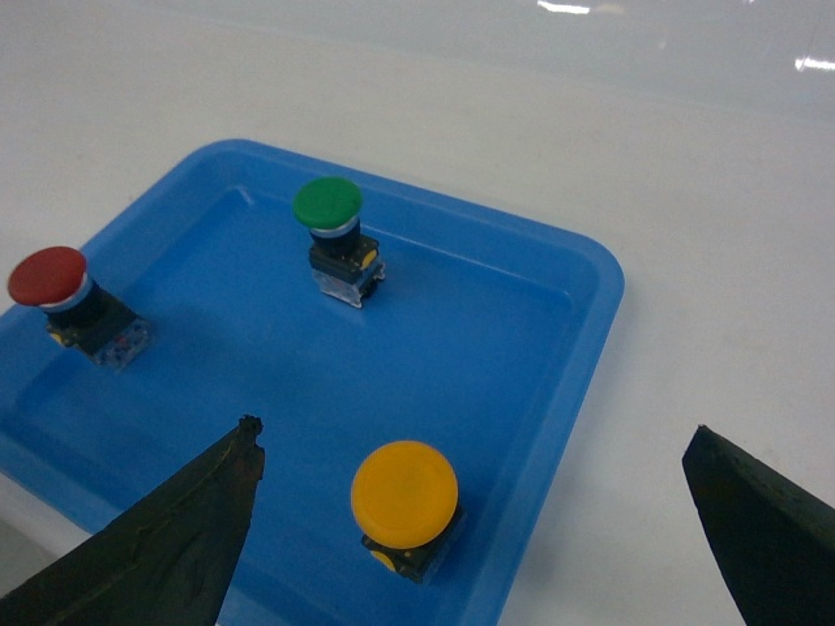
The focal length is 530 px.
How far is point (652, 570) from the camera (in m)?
0.237
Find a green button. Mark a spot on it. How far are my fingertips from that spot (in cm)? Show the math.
Where the fingertips would meet: at (474, 446), depth ≈ 10.1 cm
Green button: at (326, 202), depth ≈ 28.2 cm
Ahead = object depth - fingertip depth = 28.2 - 10.1 = 18.1 cm
Right of the fingertips ≈ -6.3 cm
Down from the fingertips ≈ -9.0 cm
Total distance = √(ahead² + right² + down²) = √(18.1² + (-6.3)² + (-9.0)²) = 21.2 cm
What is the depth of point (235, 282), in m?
0.356
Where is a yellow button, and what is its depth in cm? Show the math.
Location: (405, 492)
Opposite edges: (404, 441), (404, 548)
Span in pixels = 548 - 441 = 107 px
Actual span ≈ 3.8 cm
Distance from the camera = focal length · actual span / span in pixels = 530 · 3.8 / 107 = 18.8 cm
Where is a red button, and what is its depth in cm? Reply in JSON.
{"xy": [47, 277], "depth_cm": 26.9}
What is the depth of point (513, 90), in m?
0.469
